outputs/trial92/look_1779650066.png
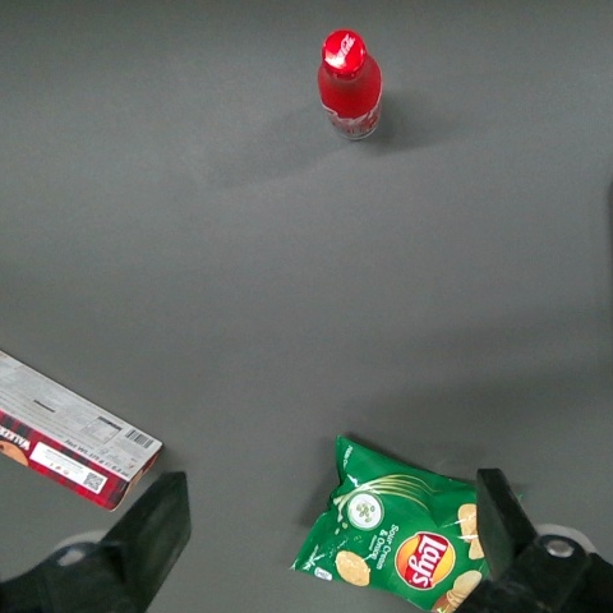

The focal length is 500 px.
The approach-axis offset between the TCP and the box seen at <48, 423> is thirty-one centimetres.
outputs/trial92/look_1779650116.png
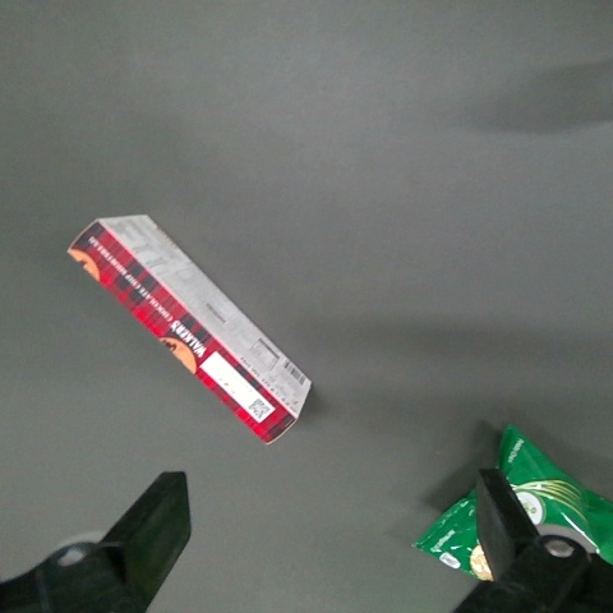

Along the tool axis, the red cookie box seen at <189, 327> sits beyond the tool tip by twenty-six centimetres.
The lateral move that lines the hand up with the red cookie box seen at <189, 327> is fourteen centimetres left.
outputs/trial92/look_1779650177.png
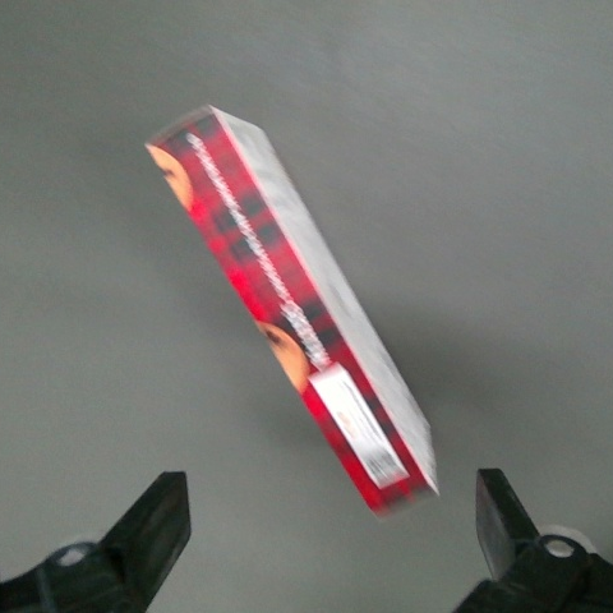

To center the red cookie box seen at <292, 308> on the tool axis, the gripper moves three centimetres left and four centimetres up.
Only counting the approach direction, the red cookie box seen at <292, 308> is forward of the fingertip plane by eleven centimetres.
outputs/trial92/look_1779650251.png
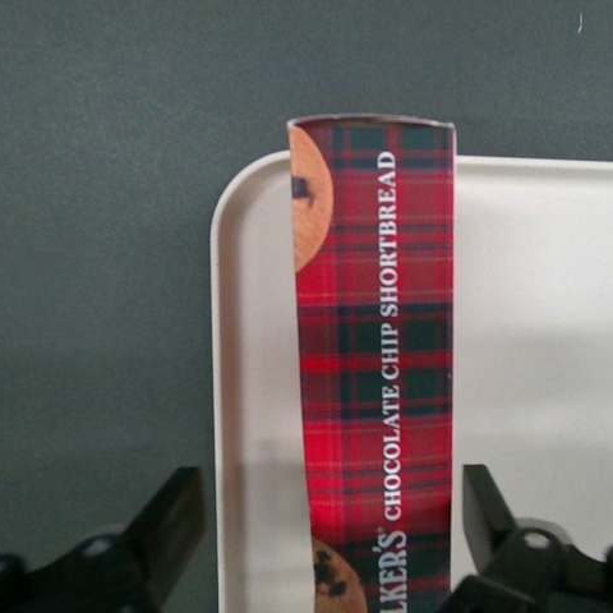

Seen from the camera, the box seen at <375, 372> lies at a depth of thirteen centimetres.
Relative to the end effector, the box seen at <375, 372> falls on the right.
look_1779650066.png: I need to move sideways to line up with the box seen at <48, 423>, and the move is thirty centimetres left.
